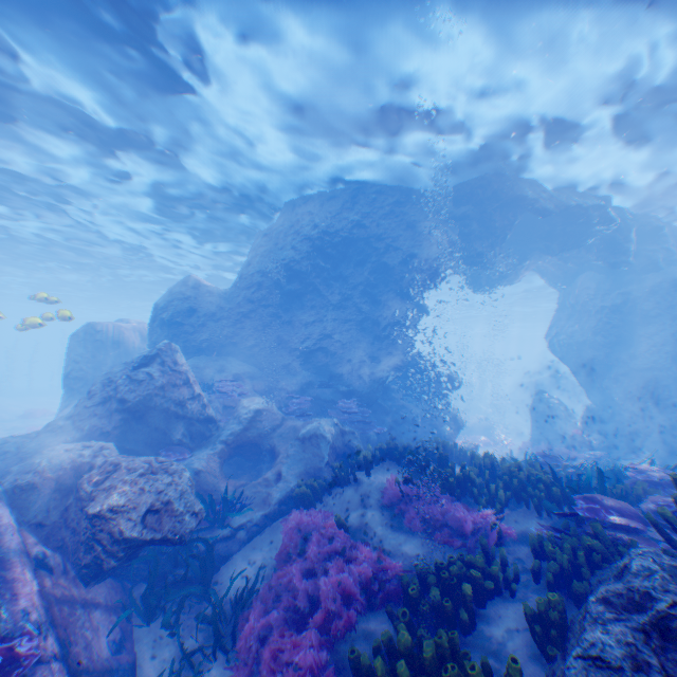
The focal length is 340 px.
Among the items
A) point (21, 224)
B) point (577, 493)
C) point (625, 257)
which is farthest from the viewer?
point (21, 224)

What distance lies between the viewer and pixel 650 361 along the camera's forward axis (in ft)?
53.9

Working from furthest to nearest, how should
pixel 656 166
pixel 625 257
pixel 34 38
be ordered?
pixel 625 257
pixel 656 166
pixel 34 38

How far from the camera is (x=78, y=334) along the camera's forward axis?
1608 cm

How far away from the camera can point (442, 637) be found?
13.1ft

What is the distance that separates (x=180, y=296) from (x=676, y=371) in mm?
23461

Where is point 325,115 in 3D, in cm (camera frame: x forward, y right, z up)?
(1117, -44, 735)

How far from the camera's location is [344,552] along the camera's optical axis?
6348mm

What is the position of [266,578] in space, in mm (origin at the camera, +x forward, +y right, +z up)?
(6941, -1486, -4913)

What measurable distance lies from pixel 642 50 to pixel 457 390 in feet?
115

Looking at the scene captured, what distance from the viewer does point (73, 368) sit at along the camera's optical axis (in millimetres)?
15477

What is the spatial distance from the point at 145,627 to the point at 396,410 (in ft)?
36.4

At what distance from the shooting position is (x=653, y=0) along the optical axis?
294 inches

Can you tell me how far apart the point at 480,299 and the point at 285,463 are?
3483 centimetres

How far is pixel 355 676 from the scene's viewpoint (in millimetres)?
4234

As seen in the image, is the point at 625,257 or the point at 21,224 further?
the point at 21,224

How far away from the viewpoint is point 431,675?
389 cm

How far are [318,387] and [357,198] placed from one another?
341 inches

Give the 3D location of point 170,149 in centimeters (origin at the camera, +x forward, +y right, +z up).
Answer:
(1318, -653, 735)

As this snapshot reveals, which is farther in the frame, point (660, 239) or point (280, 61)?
point (660, 239)

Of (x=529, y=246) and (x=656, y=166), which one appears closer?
(x=656, y=166)

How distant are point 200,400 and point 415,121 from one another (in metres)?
11.5

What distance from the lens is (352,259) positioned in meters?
15.9
